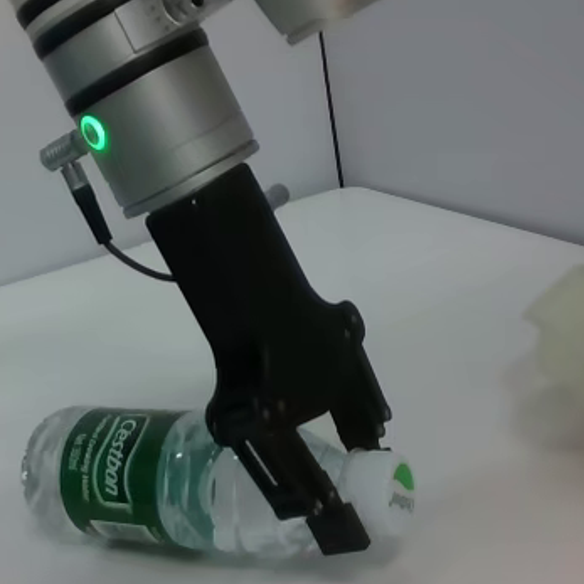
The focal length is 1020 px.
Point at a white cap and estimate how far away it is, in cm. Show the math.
Pixel: (379, 483)
Opposite edges: (380, 451), (380, 539)
Span in pixels = 539 - 451 = 88 px
True span ~ 3.4 cm
Distance = focal length * true span / span in pixels = 1020 * 3.4 / 88 = 39.4 cm
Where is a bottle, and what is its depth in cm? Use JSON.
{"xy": [118, 475], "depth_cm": 42.8}
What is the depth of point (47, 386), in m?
0.675
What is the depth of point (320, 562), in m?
0.430
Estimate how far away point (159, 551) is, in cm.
46.2
